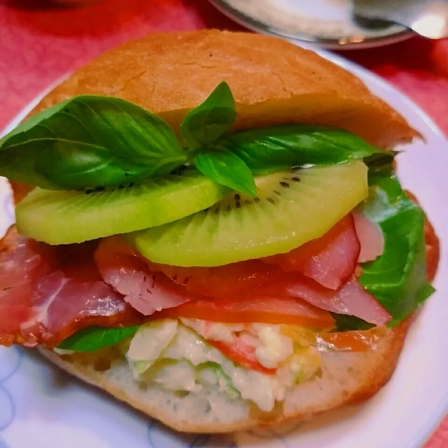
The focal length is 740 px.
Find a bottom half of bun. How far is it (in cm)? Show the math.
Position in the image: (241, 415)
Edge pixels: (48, 359), (392, 373)
Apparent size = √((392 - 48)² + (373 - 359)²) = 344 px
True size ≈ 8.3 cm
Depth = focal length · true size / apparent size = 740 · 8.3 / 344 = 17.9 cm
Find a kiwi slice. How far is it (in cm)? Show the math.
Position in the image: (260, 218)
Edge pixels: (144, 255), (366, 183)
Apparent size = √((366 - 144)² + (255 - 183)²) = 233 px
True size ≈ 5.3 cm
Depth = focal length · true size / apparent size = 740 · 5.3 / 233 = 16.8 cm
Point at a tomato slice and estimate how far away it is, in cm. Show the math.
Position in the image: (253, 311)
Edge pixels: (156, 312), (330, 314)
Apparent size = √((330 - 156)² + (314 - 312)²) = 174 px
True size ≈ 4.1 cm
Depth = focal length · true size / apparent size = 740 · 4.1 / 174 = 17.4 cm
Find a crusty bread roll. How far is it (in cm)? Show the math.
Position in the image: (259, 103)
Edge pixels: (226, 33), (265, 423)
Apparent size = √((265 - 226)² + (423 - 33)²) = 392 px
True size ≈ 9.4 cm
Depth = focal length · true size / apparent size = 740 · 9.4 / 392 = 17.7 cm
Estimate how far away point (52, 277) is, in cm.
18.4
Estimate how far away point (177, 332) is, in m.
0.18
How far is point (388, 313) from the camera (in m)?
0.18
